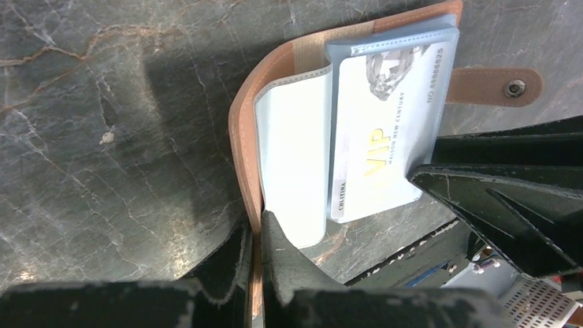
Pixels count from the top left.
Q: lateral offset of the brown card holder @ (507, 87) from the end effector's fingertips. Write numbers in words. Fourteen centimetres to the right
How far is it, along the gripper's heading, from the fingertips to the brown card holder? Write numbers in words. Seven centimetres
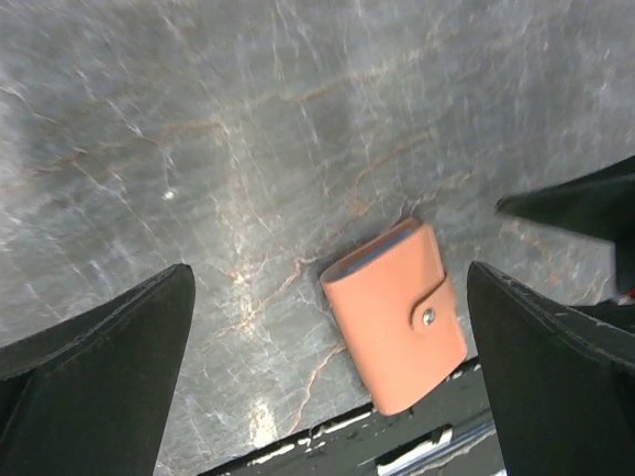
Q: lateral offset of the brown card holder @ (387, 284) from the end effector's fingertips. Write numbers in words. Three centimetres to the right
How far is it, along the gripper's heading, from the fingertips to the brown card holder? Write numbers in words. Six centimetres
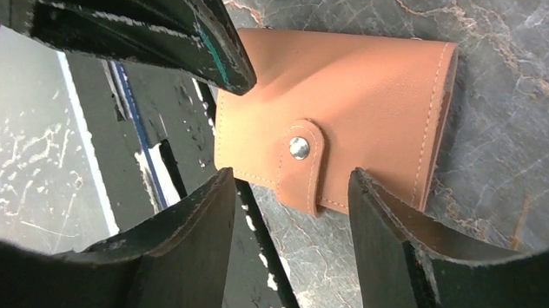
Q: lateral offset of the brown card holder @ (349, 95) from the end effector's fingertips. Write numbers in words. Two centimetres to the right
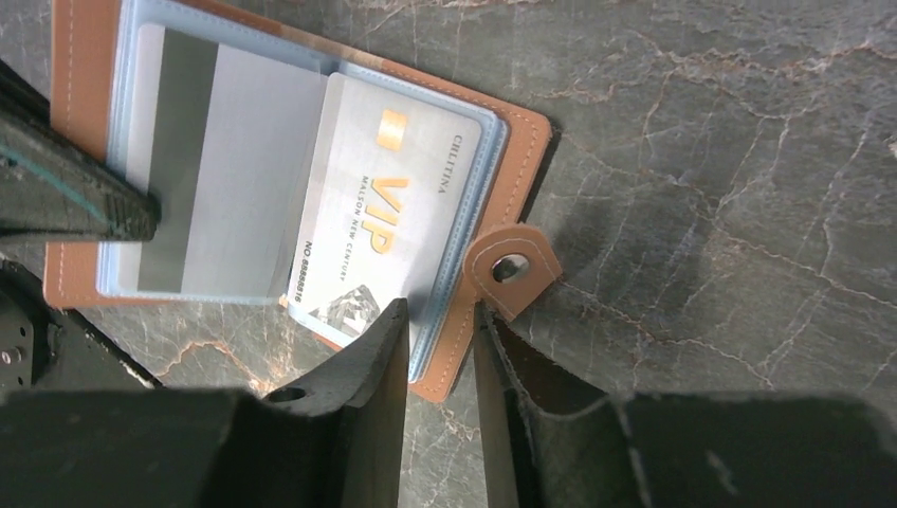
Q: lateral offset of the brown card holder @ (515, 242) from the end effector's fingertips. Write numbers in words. Two centimetres to the right
